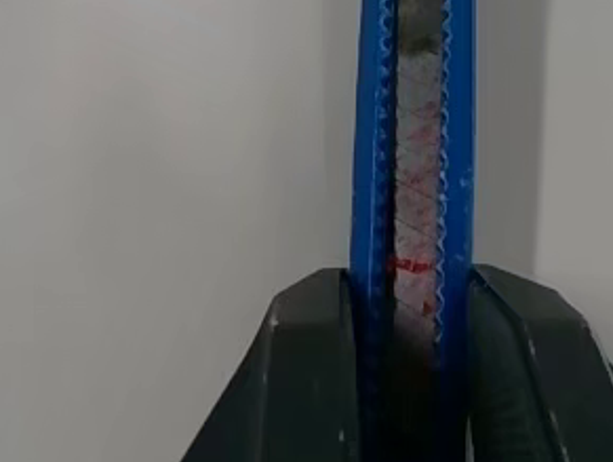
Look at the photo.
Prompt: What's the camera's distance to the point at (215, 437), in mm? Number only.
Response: 69

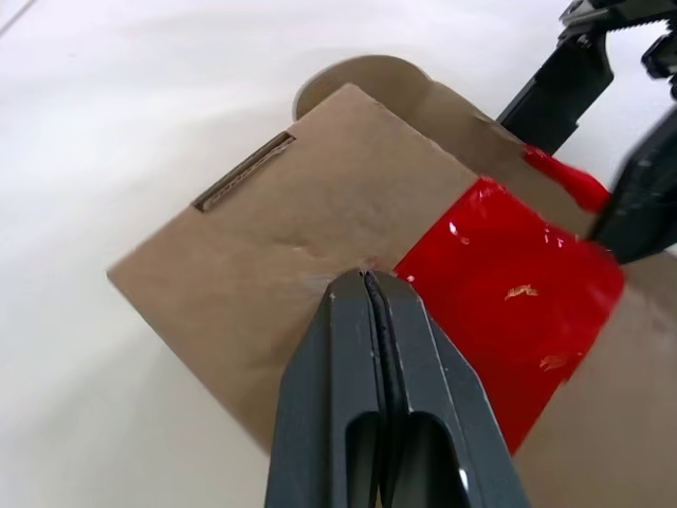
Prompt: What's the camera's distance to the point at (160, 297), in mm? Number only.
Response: 103

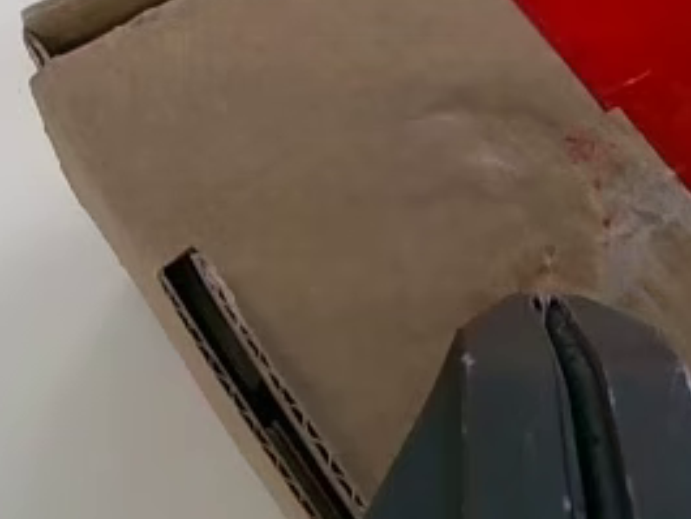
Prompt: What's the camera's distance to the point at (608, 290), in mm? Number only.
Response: 101

